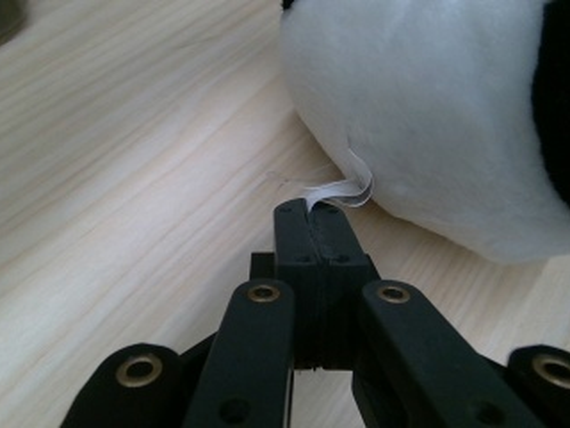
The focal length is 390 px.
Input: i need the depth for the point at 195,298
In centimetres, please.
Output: About 12 centimetres from the camera.
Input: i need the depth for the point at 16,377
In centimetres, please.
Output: About 11 centimetres from the camera.
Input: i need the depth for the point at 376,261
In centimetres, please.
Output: About 14 centimetres from the camera.
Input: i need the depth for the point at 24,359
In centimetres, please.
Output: About 11 centimetres from the camera.
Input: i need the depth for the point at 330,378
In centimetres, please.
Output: About 11 centimetres from the camera.
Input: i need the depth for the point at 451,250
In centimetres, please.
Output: About 15 centimetres from the camera.
